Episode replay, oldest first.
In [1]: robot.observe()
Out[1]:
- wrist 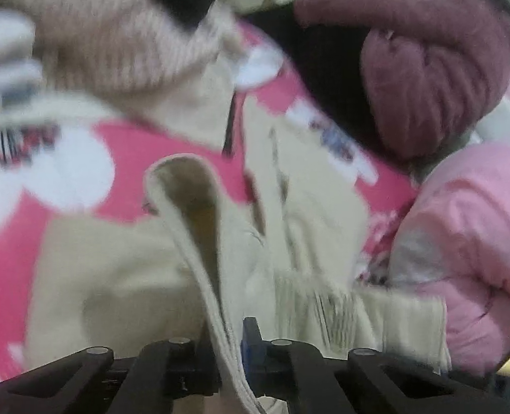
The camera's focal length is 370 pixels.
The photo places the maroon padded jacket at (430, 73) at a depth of 30.0 in.
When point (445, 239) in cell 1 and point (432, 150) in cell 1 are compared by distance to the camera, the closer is point (445, 239) in cell 1.
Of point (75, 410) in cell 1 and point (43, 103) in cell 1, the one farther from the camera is point (43, 103) in cell 1.
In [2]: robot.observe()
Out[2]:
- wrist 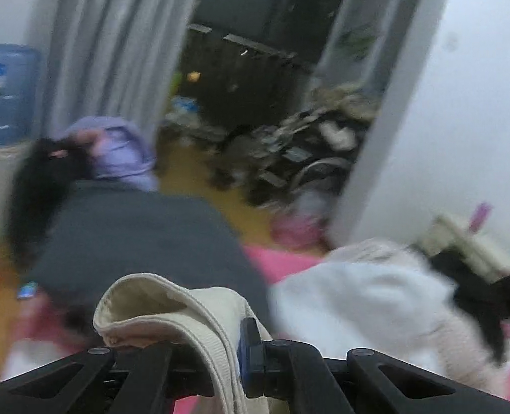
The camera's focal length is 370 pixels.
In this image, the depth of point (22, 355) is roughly 15.0 in.
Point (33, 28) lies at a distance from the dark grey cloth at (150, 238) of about 51.1 in.
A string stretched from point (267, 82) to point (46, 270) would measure 121.1 in.
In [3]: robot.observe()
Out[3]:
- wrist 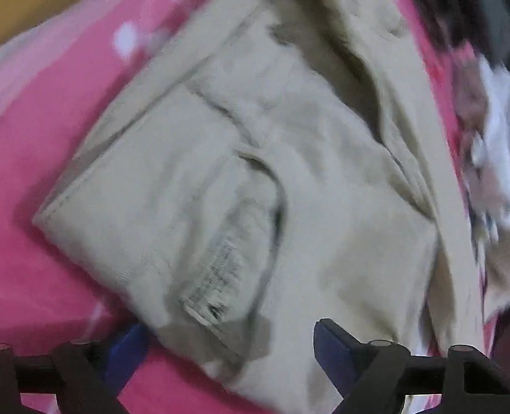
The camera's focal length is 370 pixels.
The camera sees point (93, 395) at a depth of 2.7 in.
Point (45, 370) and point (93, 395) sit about 0.8 in from each other.
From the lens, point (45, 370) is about 3.0 in away.
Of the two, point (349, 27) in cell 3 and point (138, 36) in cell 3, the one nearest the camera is point (138, 36) in cell 3.
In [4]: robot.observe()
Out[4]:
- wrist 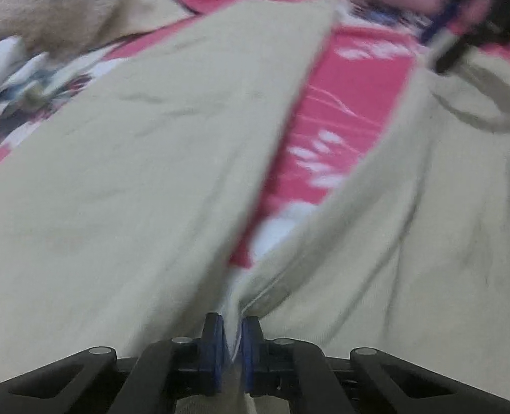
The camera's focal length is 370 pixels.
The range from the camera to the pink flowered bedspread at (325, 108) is 11.5 in.
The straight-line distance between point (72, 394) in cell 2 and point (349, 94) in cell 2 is 91.7 in.
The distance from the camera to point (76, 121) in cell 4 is 11.9 in.
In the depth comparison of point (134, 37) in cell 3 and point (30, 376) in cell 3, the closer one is point (30, 376) in cell 3.
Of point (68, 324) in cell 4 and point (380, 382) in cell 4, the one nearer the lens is point (380, 382) in cell 4.
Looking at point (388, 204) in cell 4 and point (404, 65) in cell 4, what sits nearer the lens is point (388, 204) in cell 4.
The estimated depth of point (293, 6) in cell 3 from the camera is 8.8 in.
